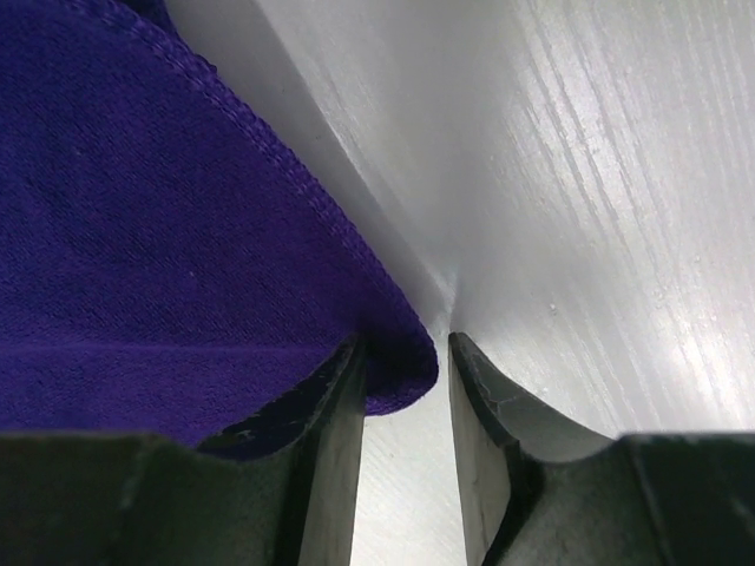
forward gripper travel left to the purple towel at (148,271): 7mm.
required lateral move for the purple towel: Left.
